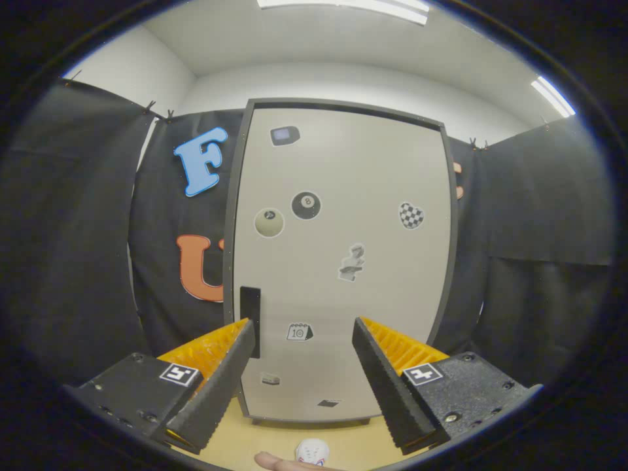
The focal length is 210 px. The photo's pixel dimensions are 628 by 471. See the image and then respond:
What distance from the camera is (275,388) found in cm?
30.5

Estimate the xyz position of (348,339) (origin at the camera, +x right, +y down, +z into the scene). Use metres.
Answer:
(0.060, 0.192, 0.308)

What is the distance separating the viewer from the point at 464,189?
3.009 ft

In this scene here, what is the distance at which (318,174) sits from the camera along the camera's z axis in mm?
310

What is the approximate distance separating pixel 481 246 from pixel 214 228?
4.314ft

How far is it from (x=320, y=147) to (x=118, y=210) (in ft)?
2.93

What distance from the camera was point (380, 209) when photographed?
31.2 cm

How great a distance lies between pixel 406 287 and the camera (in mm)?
311

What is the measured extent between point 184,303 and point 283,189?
2.407 ft

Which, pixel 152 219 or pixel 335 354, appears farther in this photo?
pixel 152 219

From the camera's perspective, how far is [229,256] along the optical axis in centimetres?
30.4

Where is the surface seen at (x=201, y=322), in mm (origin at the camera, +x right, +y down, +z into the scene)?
(-445, 395, 703)

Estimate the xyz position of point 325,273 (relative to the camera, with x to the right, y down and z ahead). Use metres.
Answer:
(0.017, 0.064, 0.308)

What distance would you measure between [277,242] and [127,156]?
944mm

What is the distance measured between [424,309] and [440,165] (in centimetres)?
28.8

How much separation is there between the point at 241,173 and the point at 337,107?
0.696 feet

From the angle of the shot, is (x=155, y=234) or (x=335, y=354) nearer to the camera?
(x=335, y=354)

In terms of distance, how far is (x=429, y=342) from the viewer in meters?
0.30

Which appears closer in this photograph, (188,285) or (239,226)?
(239,226)

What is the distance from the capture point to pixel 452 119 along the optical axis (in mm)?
939

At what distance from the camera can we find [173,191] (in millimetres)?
754
